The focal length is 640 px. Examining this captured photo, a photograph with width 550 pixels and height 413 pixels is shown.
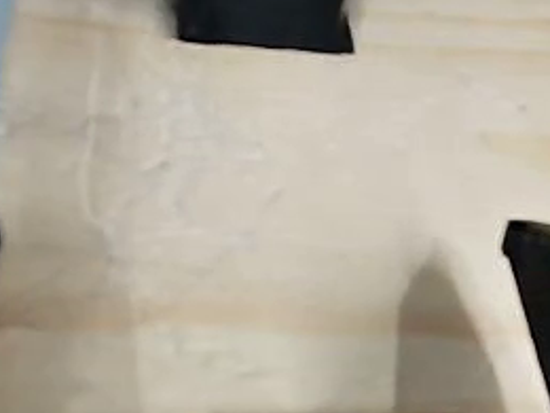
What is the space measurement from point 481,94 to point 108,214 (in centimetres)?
8.3

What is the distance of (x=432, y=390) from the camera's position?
103 millimetres

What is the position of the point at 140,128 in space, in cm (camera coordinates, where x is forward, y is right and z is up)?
(11.9, -2.5, 1.5)

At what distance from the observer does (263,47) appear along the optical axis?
0.14 meters

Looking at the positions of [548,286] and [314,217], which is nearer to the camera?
[548,286]

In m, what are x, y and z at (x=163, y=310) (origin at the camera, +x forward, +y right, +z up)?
(0.101, -0.018, -0.017)

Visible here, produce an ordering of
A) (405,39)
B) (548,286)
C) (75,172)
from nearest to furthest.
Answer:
(548,286) < (75,172) < (405,39)

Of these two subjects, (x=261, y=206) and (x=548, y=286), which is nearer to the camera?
(x=548, y=286)

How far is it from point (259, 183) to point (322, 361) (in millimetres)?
34

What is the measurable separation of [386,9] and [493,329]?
77 millimetres

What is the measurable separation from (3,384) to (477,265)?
81mm

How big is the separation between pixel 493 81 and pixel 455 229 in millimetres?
42

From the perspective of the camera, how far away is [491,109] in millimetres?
138

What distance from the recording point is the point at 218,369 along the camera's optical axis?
98mm

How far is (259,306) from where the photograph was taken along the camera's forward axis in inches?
4.10

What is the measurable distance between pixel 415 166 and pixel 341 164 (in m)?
0.01

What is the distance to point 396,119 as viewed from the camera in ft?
0.43

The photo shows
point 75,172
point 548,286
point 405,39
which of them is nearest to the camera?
point 548,286

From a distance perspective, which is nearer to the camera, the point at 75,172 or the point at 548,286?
the point at 548,286

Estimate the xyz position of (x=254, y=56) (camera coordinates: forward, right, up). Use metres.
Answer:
(0.134, -0.004, 0.031)

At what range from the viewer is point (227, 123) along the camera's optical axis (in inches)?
4.85

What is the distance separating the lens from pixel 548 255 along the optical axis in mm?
89

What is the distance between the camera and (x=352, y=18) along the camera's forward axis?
0.478 ft
